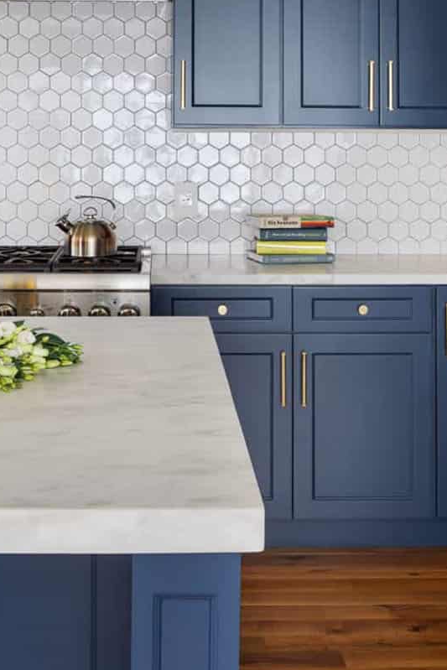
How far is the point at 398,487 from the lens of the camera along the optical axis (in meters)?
3.96

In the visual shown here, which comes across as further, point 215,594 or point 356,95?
point 356,95

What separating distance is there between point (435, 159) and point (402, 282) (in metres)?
0.78

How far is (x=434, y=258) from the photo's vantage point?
171 inches

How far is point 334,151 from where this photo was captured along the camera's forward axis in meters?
4.33

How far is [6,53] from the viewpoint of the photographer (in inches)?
163

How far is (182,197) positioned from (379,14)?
1.01 m

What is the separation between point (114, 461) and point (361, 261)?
292 centimetres

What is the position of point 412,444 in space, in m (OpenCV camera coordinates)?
(0.65, 0.37, 3.95)

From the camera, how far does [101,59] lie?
13.7 feet

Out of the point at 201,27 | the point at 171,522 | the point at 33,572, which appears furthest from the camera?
the point at 201,27

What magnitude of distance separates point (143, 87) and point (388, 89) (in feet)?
3.06

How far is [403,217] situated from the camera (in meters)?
4.40

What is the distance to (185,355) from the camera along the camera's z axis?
2.16 m

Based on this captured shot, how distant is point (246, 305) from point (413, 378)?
25.0 inches

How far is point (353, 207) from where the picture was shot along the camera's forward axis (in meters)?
4.38

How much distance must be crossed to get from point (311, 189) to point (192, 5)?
2.89 feet

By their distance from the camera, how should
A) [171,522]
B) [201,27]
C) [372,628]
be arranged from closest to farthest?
1. [171,522]
2. [372,628]
3. [201,27]

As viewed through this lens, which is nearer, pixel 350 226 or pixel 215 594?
pixel 215 594

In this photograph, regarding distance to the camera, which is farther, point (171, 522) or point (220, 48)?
point (220, 48)

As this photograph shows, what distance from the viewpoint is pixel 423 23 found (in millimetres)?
3986

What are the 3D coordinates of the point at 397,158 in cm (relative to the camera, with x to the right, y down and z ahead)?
(68, -69, 436)

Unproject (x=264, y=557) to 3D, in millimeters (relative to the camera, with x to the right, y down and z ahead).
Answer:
(138, 760, 3921)
